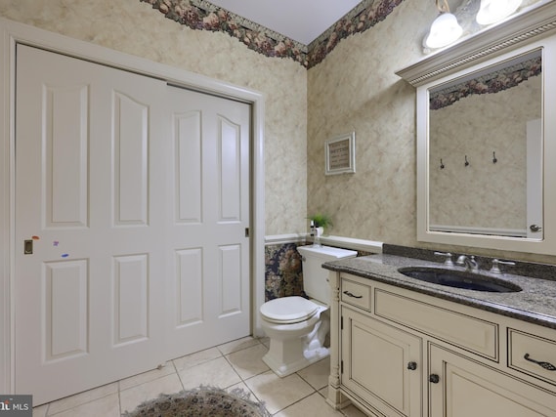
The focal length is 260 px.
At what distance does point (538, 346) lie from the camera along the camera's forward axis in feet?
2.72

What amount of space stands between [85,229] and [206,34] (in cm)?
171

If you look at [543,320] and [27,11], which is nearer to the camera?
[543,320]

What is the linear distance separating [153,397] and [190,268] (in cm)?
84

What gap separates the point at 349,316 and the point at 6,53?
7.79 feet

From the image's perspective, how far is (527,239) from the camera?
4.23 feet

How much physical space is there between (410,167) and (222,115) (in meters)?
1.52

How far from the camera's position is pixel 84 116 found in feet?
5.38

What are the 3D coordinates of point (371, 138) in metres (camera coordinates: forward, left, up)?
(2.00, -0.72, 0.54)

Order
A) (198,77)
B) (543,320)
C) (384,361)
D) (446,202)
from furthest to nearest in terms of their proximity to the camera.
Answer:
(198,77) → (446,202) → (384,361) → (543,320)

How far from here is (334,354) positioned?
1537 mm

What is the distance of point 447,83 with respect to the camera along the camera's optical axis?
1.57 metres

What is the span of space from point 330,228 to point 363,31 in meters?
1.63

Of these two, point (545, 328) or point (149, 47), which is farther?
point (149, 47)

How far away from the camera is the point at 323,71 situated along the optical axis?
2431mm

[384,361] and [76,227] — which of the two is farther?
[76,227]

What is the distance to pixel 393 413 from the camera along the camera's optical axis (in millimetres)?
1240

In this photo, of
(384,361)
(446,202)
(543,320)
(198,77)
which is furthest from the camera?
(198,77)

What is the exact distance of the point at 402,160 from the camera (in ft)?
5.94

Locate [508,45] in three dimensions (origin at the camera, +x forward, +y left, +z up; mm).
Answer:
(1303, -1159, 820)

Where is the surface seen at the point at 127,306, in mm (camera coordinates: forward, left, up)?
(1791, 1042, -677)

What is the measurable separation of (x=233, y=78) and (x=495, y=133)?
1.88m

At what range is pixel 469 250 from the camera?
1.50 m
